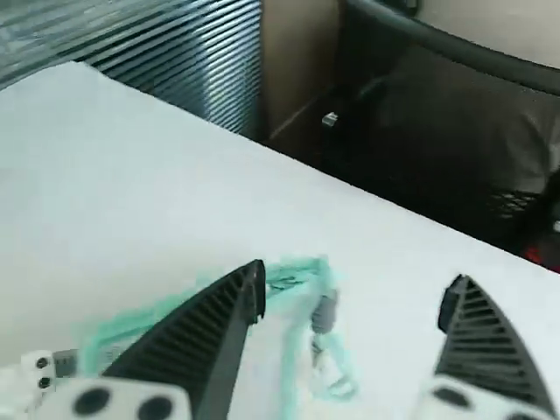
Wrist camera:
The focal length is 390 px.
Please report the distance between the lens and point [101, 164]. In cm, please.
51.5cm

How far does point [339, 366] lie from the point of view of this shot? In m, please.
0.376m

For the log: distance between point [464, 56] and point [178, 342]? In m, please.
0.575m

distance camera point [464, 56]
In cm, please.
54.4cm

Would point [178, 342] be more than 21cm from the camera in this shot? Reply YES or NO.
NO

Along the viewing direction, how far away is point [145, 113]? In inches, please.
23.3in

